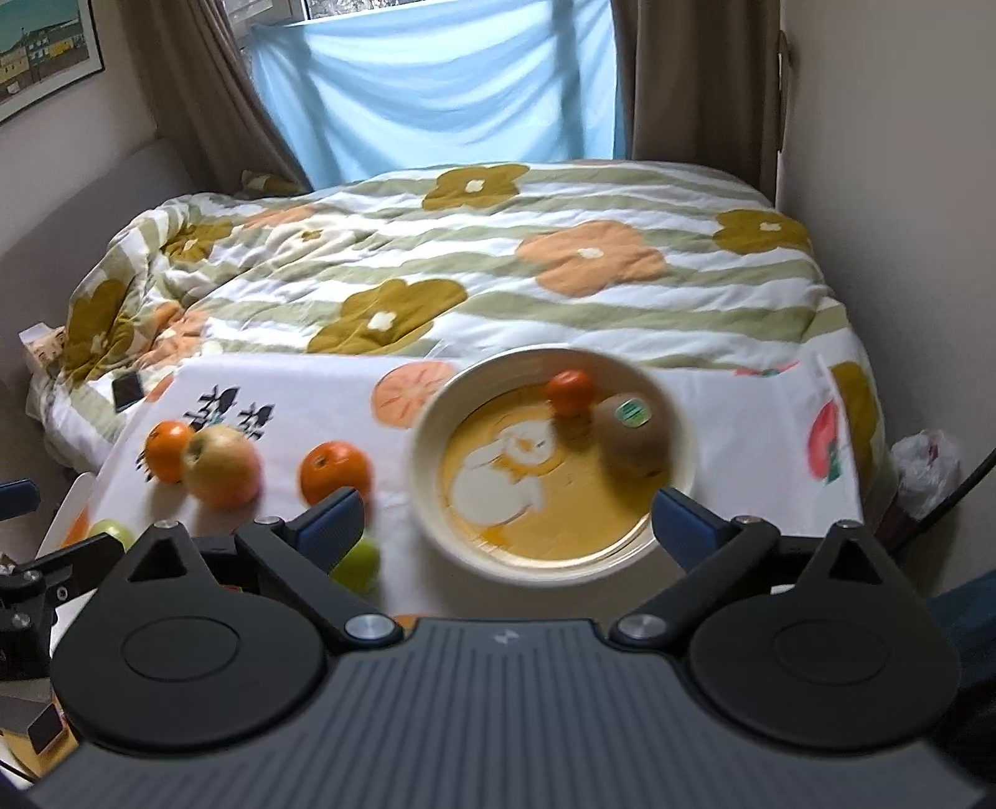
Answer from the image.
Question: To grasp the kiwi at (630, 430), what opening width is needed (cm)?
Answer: Something like 5.3 cm.

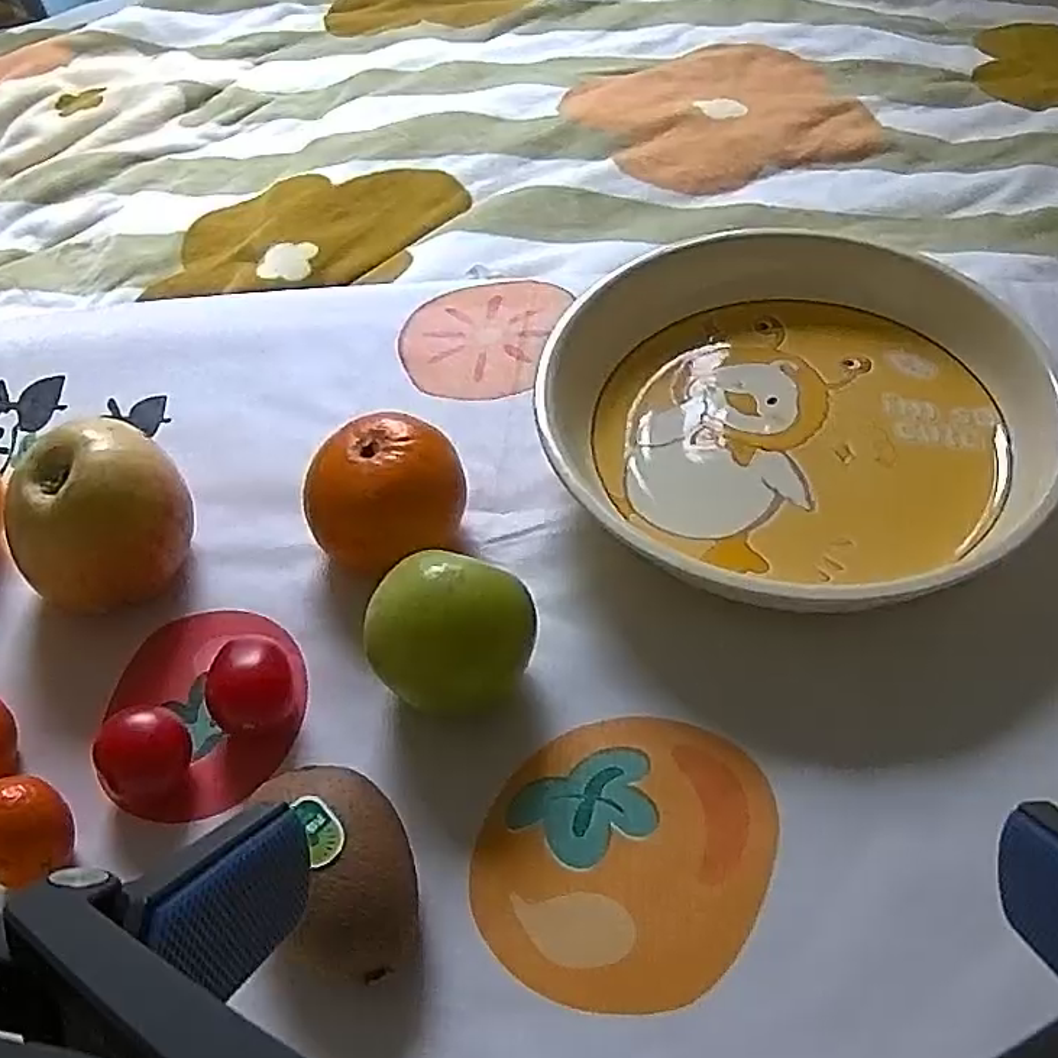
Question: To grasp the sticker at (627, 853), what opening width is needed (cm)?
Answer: Something like 8.9 cm.

